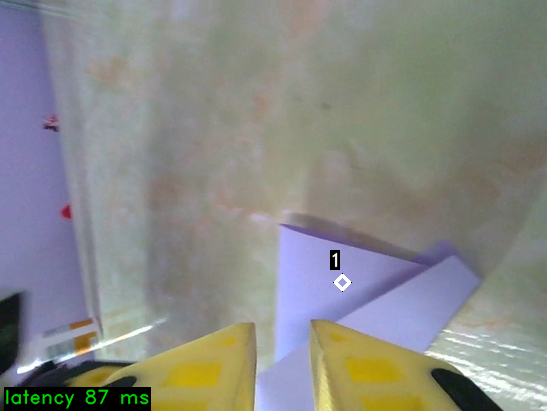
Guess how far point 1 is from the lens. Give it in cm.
14.1
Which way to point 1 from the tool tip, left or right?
right
